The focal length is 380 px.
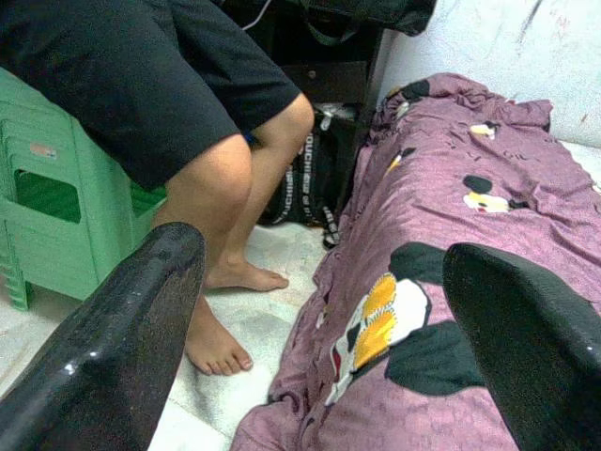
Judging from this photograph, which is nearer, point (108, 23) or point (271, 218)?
point (108, 23)

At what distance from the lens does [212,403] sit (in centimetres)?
73.6

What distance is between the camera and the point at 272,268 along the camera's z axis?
42.84 inches

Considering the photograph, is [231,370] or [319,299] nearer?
[231,370]

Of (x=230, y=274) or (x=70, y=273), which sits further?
(x=230, y=274)

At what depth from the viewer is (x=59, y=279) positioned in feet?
2.49

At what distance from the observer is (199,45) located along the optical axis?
65.8 cm

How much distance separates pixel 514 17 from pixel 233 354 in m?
1.28

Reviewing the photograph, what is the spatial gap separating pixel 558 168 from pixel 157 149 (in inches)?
34.38

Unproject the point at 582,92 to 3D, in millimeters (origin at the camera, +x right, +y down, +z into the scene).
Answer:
(901, -421, 1223)

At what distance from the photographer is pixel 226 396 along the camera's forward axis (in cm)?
75.2

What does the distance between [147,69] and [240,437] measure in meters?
0.56

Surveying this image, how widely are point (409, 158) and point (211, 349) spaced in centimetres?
59.5

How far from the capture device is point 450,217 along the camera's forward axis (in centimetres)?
60.6

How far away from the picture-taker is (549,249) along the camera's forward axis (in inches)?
22.22

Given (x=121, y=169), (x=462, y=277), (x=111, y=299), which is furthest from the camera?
(x=121, y=169)

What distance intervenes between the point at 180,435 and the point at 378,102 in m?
1.18

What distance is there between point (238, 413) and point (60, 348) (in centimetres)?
75.6

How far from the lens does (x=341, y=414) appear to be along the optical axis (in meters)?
0.37

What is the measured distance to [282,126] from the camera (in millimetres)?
785

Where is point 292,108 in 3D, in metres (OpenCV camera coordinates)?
(-0.021, -0.236, 0.781)

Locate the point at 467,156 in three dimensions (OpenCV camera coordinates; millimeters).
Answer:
(373, -153, 863)

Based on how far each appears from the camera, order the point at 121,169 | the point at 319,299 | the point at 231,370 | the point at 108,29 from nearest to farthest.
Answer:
1. the point at 108,29
2. the point at 121,169
3. the point at 231,370
4. the point at 319,299
